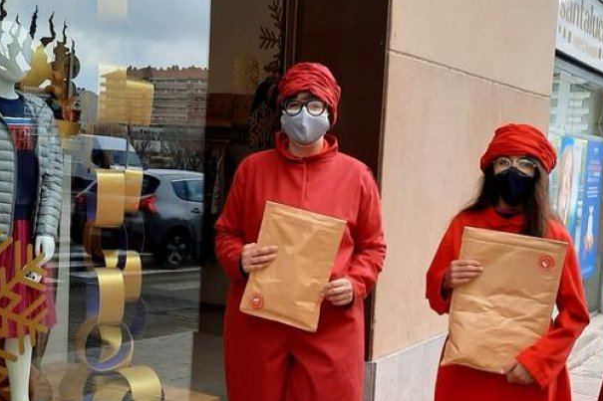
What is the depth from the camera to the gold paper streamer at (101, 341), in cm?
335.9
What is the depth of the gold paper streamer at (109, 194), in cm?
343.6
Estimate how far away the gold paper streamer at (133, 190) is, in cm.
354.9
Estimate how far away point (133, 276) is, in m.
3.428
